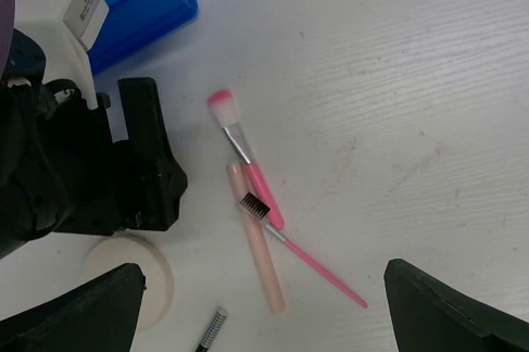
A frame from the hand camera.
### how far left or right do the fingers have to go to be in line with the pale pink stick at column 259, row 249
For the pale pink stick at column 259, row 249: 1.0 cm left.

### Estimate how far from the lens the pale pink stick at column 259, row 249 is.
Roughly 35.4 cm.

